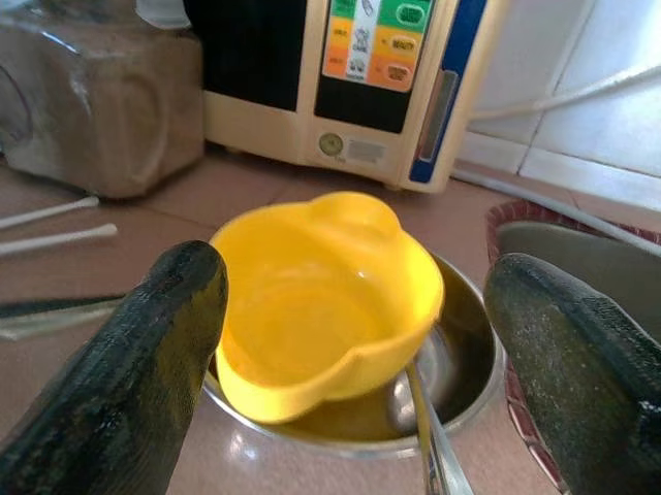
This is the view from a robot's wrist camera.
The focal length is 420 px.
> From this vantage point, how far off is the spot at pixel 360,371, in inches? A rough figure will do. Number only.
6
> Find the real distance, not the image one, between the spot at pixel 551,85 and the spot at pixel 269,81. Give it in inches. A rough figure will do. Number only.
12
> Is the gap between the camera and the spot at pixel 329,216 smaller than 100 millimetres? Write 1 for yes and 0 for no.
0
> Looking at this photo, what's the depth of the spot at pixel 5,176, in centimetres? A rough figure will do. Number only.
31
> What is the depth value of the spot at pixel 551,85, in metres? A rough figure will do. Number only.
0.43
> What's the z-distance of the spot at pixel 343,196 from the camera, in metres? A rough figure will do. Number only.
0.25
